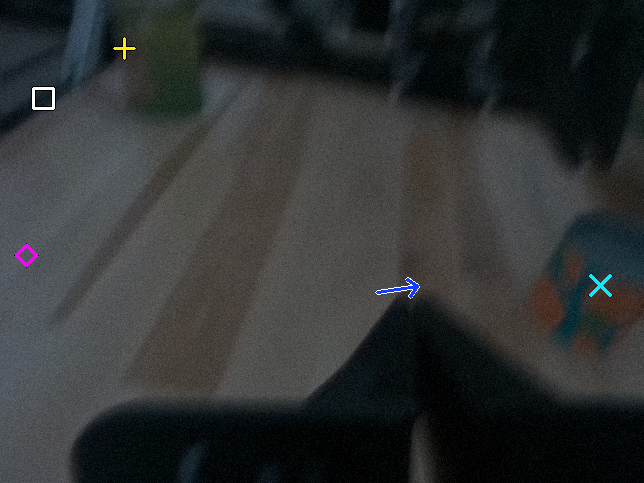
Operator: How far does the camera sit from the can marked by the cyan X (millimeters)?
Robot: 224
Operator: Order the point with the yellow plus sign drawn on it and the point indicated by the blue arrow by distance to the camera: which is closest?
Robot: point indicated by the blue arrow
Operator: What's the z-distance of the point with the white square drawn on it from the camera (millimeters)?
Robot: 424
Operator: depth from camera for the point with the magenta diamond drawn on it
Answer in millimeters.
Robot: 281
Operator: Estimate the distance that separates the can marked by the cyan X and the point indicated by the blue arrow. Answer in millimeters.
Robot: 107
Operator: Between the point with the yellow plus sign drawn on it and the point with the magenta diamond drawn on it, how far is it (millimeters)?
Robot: 195
